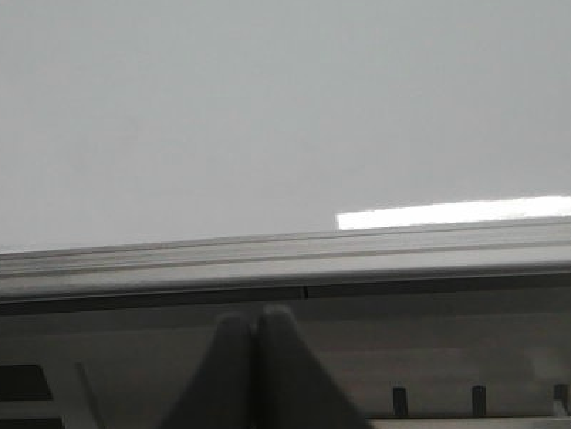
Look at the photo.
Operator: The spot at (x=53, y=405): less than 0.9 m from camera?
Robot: Yep
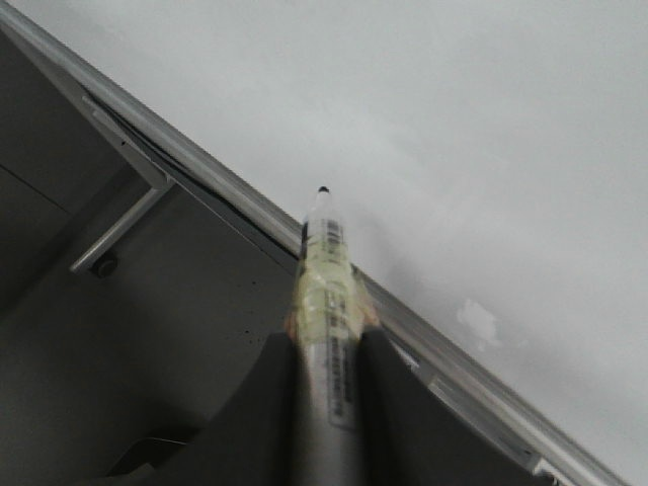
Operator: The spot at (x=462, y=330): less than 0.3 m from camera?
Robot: Yep
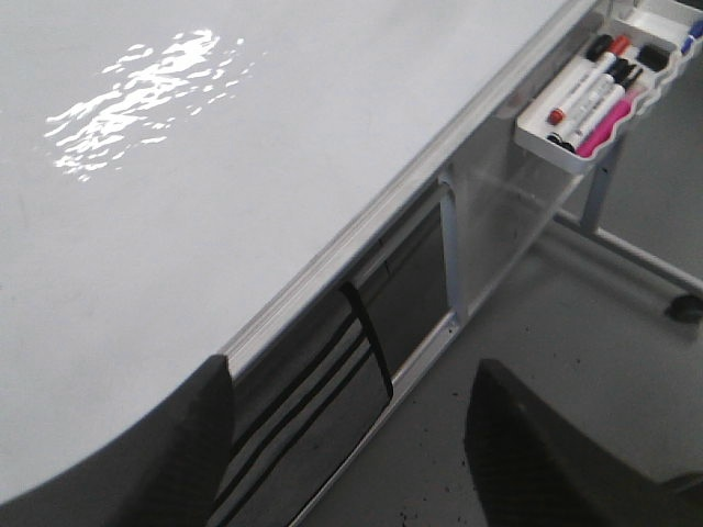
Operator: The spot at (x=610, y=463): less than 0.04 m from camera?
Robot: Nope
